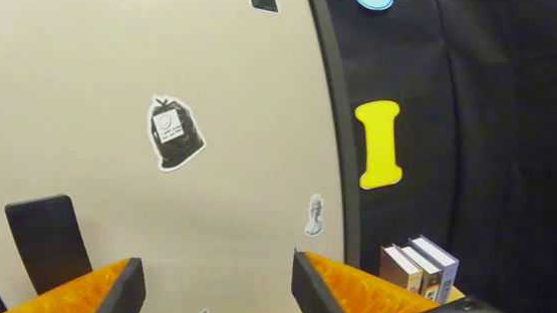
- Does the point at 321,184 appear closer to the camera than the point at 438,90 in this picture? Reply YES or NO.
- YES
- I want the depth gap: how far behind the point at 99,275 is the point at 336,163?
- 256 millimetres
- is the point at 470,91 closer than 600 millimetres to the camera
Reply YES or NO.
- NO
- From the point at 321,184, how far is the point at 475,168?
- 939 millimetres
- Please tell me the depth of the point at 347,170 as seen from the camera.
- 384 millimetres
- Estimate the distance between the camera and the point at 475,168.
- 1010 millimetres
